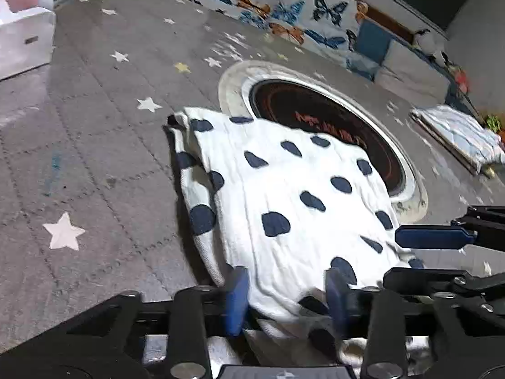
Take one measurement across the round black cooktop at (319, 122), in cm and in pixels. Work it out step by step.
Real size ≈ 23.3 cm
Edges: (256, 85), (402, 170)
Apparent size = sqrt((402 - 256)^2 + (170 - 85)^2) = 169 px
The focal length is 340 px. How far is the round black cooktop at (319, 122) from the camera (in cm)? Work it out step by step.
Depth = focal length * real size / apparent size = 340 * 23.3 / 169 = 46.9 cm
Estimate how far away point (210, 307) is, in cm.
9.9
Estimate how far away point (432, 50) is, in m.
2.19
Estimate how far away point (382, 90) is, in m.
0.74
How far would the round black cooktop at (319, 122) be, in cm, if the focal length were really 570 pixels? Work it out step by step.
Depth = focal length * real size / apparent size = 570 * 23.3 / 169 = 78.6 cm
